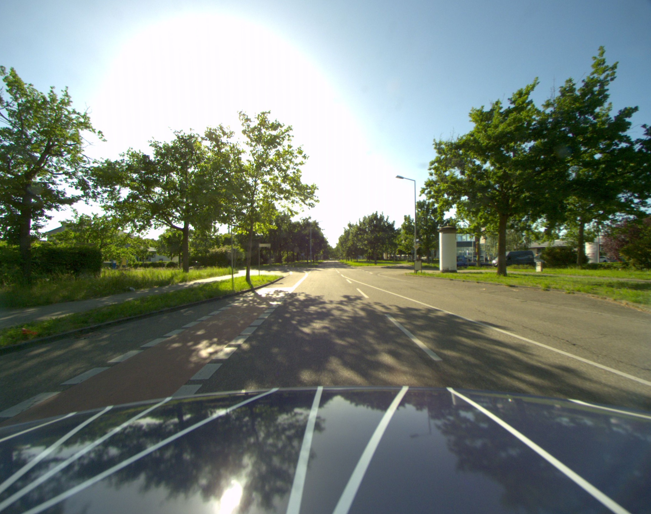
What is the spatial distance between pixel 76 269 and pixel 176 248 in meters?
26.2

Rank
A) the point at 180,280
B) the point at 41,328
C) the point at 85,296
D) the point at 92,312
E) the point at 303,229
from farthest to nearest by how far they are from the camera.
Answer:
the point at 303,229 > the point at 180,280 > the point at 85,296 > the point at 92,312 > the point at 41,328

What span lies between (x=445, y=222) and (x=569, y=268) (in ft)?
84.2

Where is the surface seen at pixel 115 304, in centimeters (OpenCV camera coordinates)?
(-803, 180, 945)

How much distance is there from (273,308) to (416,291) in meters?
7.49

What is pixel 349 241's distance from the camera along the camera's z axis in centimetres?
7445

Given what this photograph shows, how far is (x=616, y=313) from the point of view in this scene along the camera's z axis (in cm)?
774

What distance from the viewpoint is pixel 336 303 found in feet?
30.7

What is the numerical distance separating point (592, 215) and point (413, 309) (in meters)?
20.4

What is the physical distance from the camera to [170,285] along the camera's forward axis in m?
15.2

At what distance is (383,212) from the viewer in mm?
49908

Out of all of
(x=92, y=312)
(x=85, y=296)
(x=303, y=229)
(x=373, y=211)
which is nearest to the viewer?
(x=92, y=312)

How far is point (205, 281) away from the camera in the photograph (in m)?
17.7

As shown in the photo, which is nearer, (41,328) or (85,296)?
(41,328)

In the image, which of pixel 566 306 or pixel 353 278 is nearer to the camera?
pixel 566 306

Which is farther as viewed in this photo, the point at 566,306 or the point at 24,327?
the point at 566,306

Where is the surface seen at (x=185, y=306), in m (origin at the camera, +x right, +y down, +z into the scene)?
(-5.18, 1.83, 9.15)

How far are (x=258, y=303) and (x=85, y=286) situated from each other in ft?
29.1

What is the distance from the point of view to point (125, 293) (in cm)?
1181

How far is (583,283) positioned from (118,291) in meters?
22.7

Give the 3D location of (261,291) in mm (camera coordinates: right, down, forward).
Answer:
(-3511, 1874, 13725)

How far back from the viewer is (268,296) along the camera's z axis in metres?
11.5

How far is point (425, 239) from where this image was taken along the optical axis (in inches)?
1877
